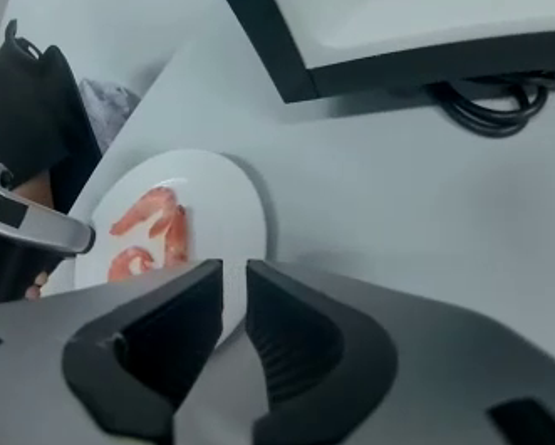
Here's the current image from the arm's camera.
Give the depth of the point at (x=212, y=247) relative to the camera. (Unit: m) It's about 0.171 meters away.
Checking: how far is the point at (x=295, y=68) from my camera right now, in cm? 11.0 centimeters or so.
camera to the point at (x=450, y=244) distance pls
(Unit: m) 0.116 meters or so.
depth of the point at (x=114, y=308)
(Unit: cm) It's about 6.7 centimeters away.
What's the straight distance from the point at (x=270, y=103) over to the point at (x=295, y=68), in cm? That's roughly 9.6 centimeters.
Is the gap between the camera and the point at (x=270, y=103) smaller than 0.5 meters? yes
